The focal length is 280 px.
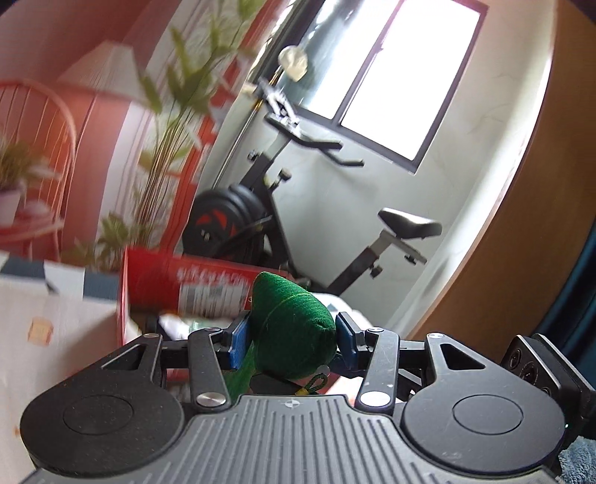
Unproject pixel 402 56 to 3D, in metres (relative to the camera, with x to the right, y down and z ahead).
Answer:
(0.533, -0.971, 1.046)

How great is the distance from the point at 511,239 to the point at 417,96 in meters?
0.919

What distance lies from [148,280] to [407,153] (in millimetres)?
1181

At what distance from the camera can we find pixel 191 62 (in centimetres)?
55.9

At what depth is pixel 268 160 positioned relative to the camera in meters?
1.010

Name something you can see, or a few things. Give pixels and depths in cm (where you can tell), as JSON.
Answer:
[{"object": "open red cardboard box", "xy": [156, 283], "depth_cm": 37.8}, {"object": "tall potted plant", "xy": [167, 156], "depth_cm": 69.8}, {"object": "exercise bike", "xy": [260, 208], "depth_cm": 105.3}, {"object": "cloth-covered table", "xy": [44, 335]}, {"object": "bright window", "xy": [402, 74]}, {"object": "green felt cushion", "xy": [294, 320], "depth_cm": 12.4}]

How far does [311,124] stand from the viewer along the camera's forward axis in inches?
48.28

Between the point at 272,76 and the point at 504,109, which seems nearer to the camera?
the point at 504,109

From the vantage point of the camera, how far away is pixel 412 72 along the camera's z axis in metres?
1.046

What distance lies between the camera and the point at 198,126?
726 millimetres

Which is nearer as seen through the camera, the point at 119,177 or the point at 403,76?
the point at 119,177

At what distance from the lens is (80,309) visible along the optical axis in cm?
32.4

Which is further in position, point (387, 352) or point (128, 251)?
point (128, 251)

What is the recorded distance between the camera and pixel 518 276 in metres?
0.484

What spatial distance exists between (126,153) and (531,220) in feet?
3.210

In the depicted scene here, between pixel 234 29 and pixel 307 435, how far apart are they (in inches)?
34.21

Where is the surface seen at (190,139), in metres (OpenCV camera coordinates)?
(-0.306, -0.332, 0.732)

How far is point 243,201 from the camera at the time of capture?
1.062m
